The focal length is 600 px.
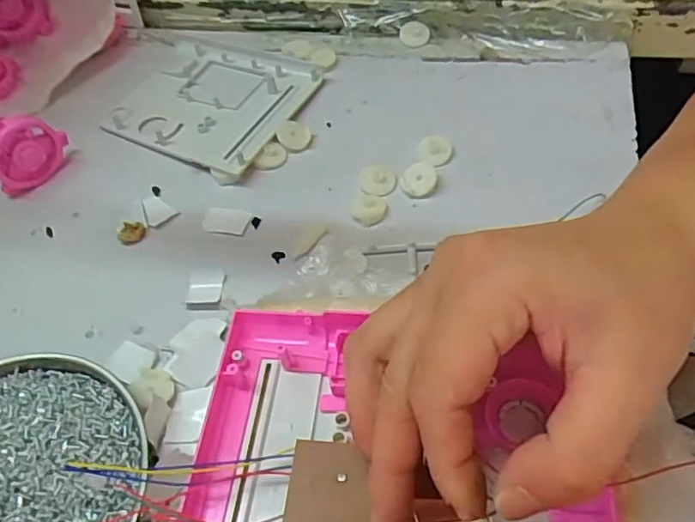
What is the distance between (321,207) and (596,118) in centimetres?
19.7

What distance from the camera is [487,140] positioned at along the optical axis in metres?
0.398

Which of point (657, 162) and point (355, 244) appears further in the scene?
point (355, 244)

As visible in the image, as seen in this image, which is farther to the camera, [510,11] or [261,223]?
[510,11]

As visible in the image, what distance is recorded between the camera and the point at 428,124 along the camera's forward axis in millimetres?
410

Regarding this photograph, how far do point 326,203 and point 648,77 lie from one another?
0.305m

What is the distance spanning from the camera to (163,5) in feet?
1.737

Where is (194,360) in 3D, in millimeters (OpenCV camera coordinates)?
(-81, 52, 316)

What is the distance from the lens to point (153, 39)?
0.513 meters

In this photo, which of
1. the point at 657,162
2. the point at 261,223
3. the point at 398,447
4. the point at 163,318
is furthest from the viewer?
the point at 261,223

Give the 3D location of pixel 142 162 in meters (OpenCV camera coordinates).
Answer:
(-0.144, -0.069, 0.419)

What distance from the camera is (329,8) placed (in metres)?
0.504

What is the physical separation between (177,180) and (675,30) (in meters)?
0.394

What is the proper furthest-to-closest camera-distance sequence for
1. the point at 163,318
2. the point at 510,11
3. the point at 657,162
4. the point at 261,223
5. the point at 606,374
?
the point at 510,11 > the point at 261,223 > the point at 163,318 > the point at 657,162 > the point at 606,374

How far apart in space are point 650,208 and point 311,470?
6.36 inches

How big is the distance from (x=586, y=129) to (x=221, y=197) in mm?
248

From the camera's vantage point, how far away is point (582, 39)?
451mm

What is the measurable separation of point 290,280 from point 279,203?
70 mm

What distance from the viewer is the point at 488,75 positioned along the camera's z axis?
44.8 centimetres

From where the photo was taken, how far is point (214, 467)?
0.240 meters

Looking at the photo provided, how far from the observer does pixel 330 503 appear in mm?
232

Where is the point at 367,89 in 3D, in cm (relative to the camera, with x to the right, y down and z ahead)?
(1.5, -12.7, 44.3)

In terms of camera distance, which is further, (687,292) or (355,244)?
(355,244)
